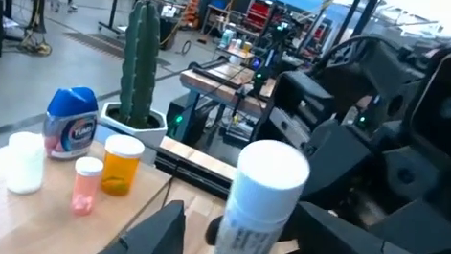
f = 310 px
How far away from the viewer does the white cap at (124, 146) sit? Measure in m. 0.372 metres.
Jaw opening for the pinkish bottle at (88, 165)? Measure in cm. 2.4 centimetres.
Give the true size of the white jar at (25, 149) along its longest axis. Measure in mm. 67 millimetres.
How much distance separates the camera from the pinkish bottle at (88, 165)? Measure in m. 0.324 metres.
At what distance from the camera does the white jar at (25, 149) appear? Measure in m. 0.318 metres.
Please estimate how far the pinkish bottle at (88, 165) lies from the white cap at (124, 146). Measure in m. 0.058 metres.
